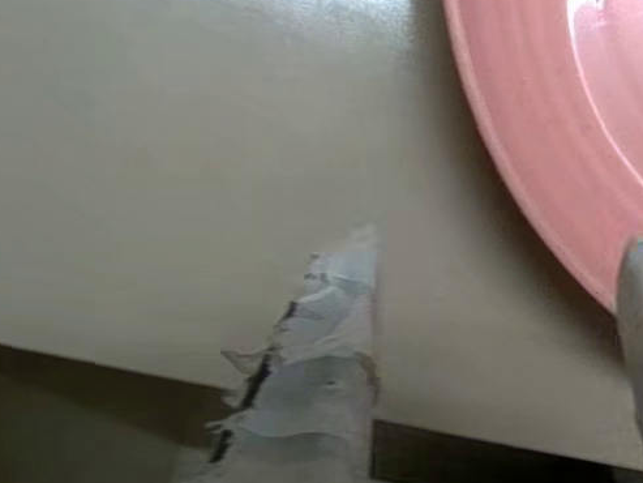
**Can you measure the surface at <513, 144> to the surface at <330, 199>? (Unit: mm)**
44 mm

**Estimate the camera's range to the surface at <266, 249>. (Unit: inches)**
7.6 in

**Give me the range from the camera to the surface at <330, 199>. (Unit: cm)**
19.3 cm

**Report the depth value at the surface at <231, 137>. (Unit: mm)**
192 mm

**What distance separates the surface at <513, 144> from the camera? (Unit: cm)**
17.2 cm

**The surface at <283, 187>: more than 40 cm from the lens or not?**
no

